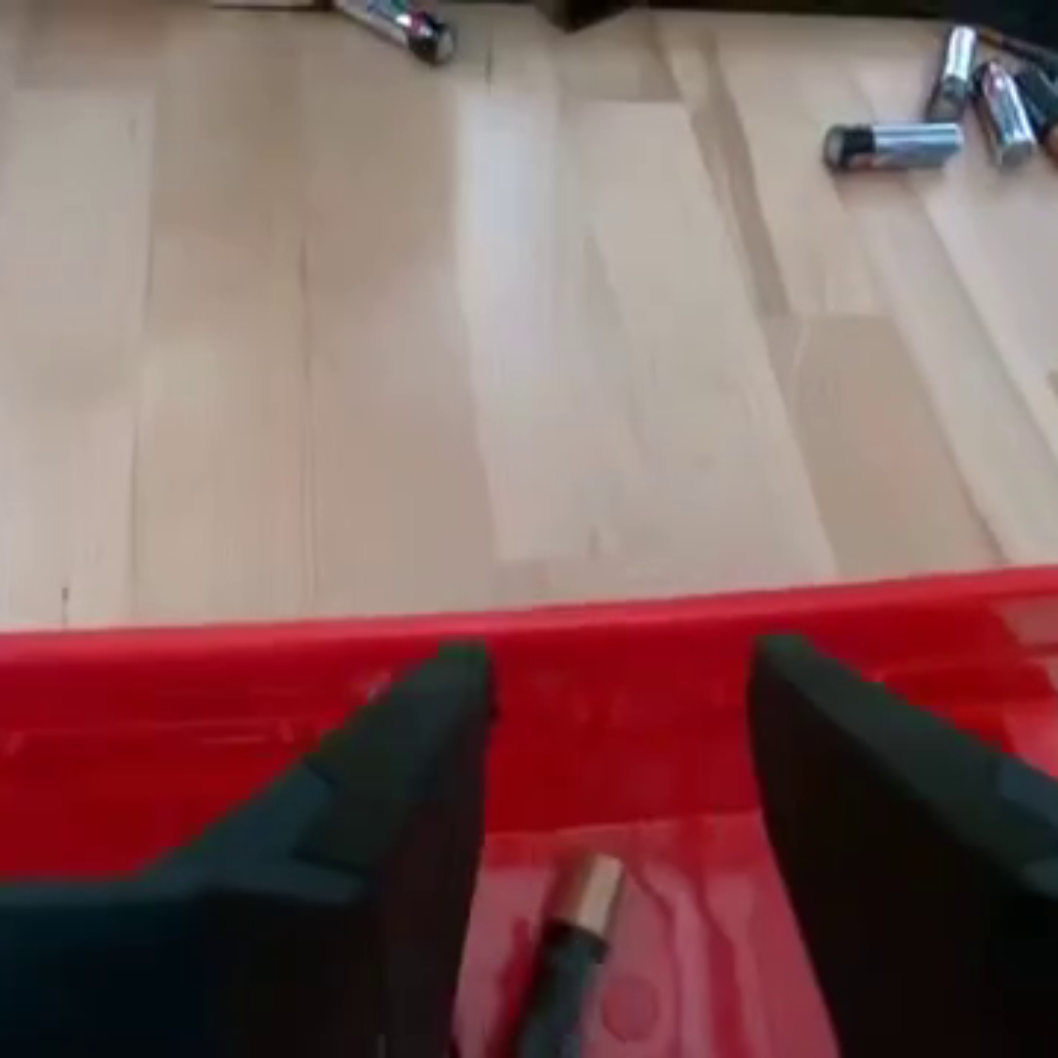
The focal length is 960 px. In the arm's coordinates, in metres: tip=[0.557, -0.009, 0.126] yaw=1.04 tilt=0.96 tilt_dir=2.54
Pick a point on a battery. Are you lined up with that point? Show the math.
Battery: pixel (571, 933)
Where the gripper would land, going straight down: (523, 909)
Gap right in the image ≈ 0.009 m
Gap up in the image ≈ -0.006 m
Image right, in the arm's axes = (cos(yaw), sin(yaw)) = (cos(1.04), sin(1.04)) = (0.506, 0.862)
Image up, in the arm's axes = (-sin(yaw), cos(yaw)) = (-0.862, 0.506)
Move = gap right × image right + gap up × image up = 0.009 × (0.506, 0.862) + (-0.006) × (-0.862, 0.506) = (0.010, 0.005) m
Goal = tip + move = (0.557, -0.009) + (0.010, 0.005) = (0.567, -0.004) m
Distance to move = √(0.010² + 0.005²) = 0.011 m
Lined up (within 0.02 m)? 0.011 < 0.02, so yes
